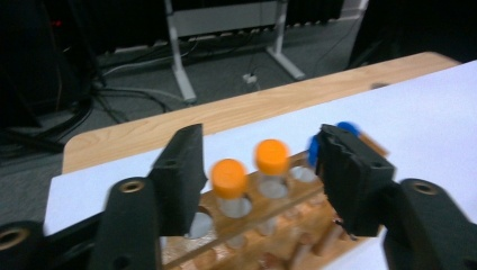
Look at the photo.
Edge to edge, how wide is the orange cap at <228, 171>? 19 millimeters.
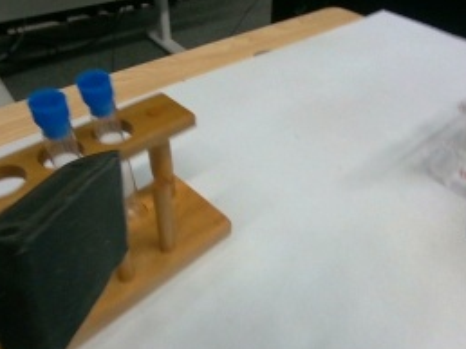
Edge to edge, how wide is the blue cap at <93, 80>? 15 millimeters.
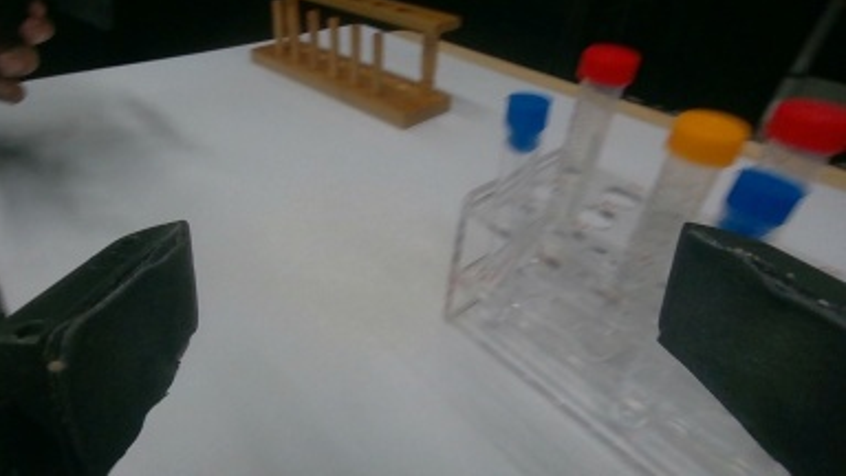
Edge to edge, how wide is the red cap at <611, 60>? 21 millimeters.
